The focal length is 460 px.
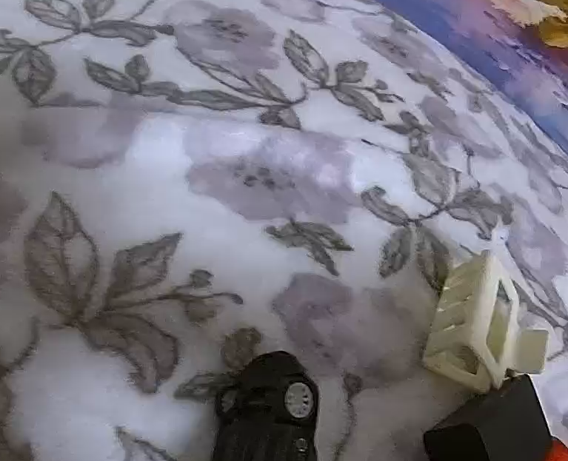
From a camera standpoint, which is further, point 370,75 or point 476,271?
point 370,75

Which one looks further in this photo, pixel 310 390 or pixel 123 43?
pixel 123 43

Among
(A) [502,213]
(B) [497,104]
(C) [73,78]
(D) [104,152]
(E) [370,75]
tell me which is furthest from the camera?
(B) [497,104]

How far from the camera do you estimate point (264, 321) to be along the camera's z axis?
158 millimetres

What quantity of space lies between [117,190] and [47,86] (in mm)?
70

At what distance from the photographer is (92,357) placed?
0.424 feet

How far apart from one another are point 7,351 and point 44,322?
0.050 ft

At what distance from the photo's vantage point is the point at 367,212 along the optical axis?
8.11 inches

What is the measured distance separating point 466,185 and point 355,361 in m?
0.119

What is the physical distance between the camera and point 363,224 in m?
0.201

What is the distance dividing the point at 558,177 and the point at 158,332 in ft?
1.076

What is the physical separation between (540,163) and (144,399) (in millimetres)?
326

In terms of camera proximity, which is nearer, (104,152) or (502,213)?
(104,152)

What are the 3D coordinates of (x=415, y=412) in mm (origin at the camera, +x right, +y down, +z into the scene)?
(54, 68, 165)

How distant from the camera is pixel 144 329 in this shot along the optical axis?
5.53 inches

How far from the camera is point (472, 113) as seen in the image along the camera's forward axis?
0.987 feet

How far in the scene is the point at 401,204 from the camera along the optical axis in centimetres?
21.6

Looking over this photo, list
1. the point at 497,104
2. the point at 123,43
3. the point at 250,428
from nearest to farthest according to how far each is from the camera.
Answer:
the point at 250,428, the point at 123,43, the point at 497,104

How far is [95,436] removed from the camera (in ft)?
0.384

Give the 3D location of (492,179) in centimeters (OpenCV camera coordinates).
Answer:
(13.0, -3.9, 26.5)

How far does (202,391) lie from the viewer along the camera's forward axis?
0.137 metres

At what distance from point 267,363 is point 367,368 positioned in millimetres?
56

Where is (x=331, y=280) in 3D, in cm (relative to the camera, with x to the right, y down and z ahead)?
(1.9, 1.9, 17.9)
